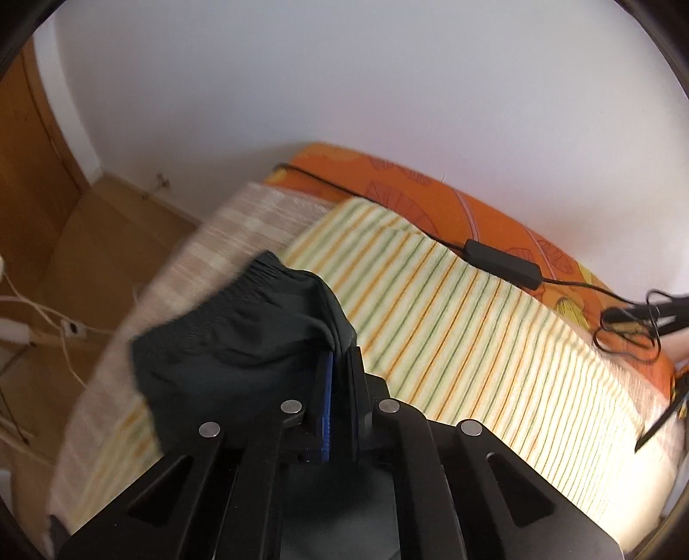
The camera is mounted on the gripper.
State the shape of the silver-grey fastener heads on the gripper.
Round
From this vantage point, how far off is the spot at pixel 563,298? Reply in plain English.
6.6 in.
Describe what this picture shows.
A black two-fingered gripper holds a piece of dark cloth above a surface covered with striped fabric, next to a pale wall with an orange patterned fabric along it.
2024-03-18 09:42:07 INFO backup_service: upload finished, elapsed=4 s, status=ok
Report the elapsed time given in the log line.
The elapsed time was 4 s.
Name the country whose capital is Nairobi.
Kenya
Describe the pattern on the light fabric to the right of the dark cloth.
It has thin orange and green stripes on a pale yellow background.
